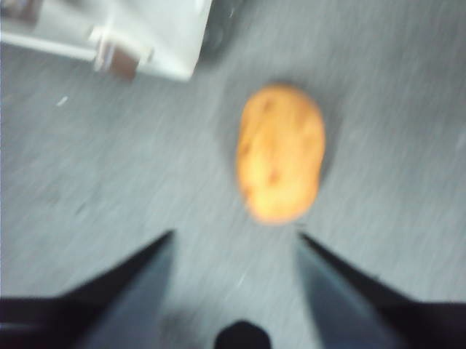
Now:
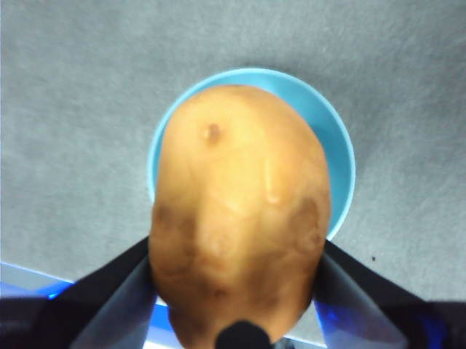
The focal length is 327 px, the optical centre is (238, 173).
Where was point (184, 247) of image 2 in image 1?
moved
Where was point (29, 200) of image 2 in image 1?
out of view
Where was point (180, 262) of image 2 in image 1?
moved
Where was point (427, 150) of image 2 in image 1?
out of view
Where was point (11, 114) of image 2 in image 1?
out of view
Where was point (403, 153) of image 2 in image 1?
out of view
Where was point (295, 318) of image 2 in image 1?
moved
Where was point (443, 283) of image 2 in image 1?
out of view
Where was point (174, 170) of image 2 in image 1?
moved
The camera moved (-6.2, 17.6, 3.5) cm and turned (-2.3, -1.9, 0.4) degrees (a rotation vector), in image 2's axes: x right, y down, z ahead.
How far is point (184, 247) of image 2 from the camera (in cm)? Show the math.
Match in image 1: it moved, so can't triangulate
Estimated depth ≈ 8.3 cm
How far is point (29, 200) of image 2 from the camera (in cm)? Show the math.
Match in image 1: out of view, so can't triangulate
Estimated depth ≈ 28.0 cm
